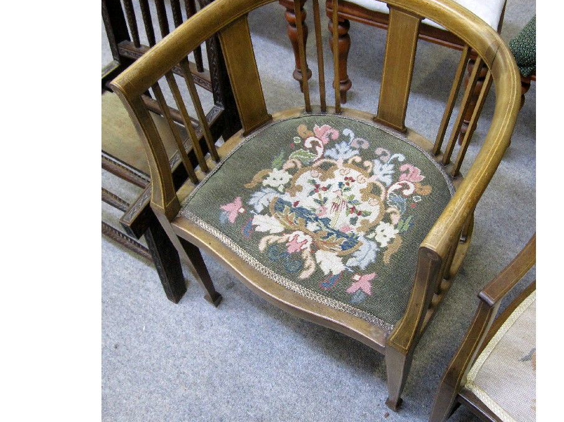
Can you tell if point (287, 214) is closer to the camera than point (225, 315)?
Yes
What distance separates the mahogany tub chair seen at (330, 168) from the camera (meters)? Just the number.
1.41
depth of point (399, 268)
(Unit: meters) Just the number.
1.27
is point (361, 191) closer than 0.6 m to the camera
No
